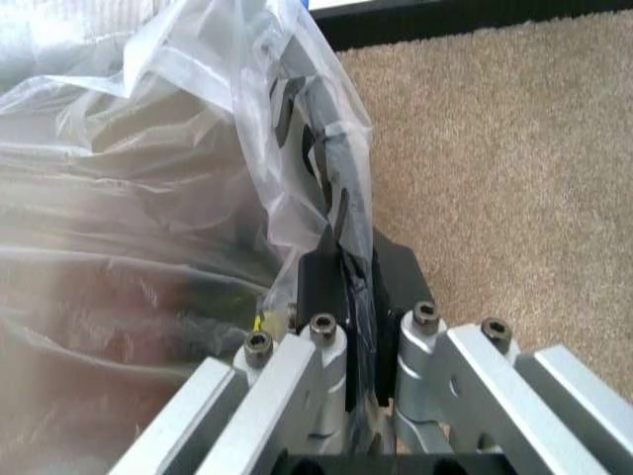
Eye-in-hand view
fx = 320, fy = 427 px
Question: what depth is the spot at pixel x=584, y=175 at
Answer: Somewhere near 348 millimetres.

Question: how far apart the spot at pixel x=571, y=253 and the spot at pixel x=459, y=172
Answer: Close to 128 millimetres.

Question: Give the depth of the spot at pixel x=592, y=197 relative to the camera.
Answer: It's 341 millimetres away.

